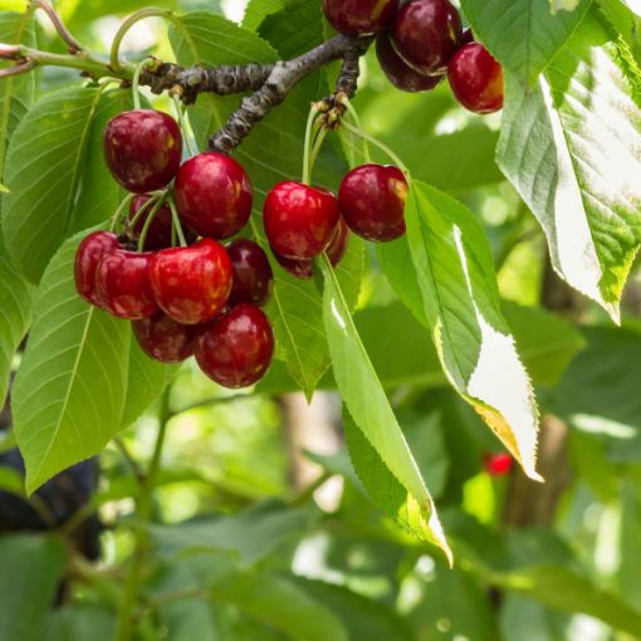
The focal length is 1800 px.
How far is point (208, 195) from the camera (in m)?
0.51
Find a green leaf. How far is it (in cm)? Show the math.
Position in the image: (376, 416)
Endpoints: (321, 263), (449, 557)
Apparent span = sqrt((449 - 321)^2 + (557 - 263)^2) = 321 px
True span ≈ 8.6 cm
Distance from the camera = focal length * true span / apparent span = 1800 * 8.6 / 321 = 48.2 cm
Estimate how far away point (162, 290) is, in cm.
51.1
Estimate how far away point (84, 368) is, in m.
0.57
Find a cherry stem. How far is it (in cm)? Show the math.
Position in the image: (308, 146)
Endpoints: (306, 184), (313, 104)
Apparent span = sqrt((313 - 306)^2 + (184 - 104)^2) = 80 px
True span ≈ 2.3 cm
Distance from the camera = focal length * true span / apparent span = 1800 * 2.3 / 80 = 51.8 cm
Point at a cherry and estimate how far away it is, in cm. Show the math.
Position in the image: (214, 195)
Endpoints: (199, 155), (228, 236)
Apparent span = sqrt((228 - 199)^2 + (236 - 155)^2) = 86 px
True span ≈ 2.5 cm
Distance from the camera = focal length * true span / apparent span = 1800 * 2.5 / 86 = 52.3 cm
